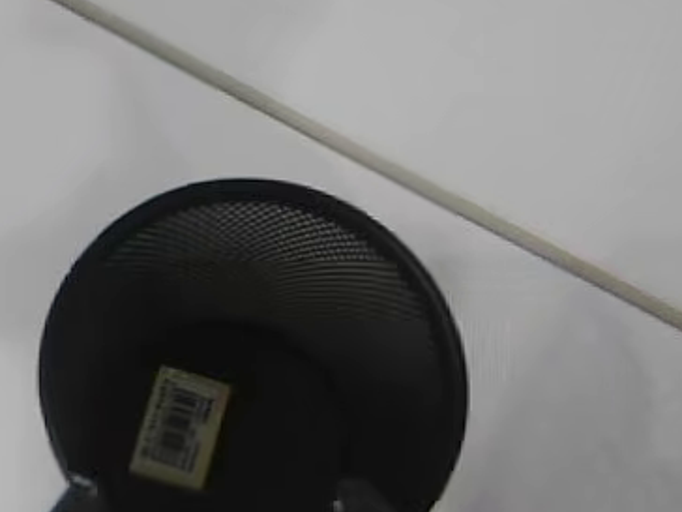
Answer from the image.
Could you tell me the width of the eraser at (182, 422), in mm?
22 millimeters
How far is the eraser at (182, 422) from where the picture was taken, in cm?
26.4 centimeters
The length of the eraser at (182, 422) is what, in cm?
3.2 centimeters
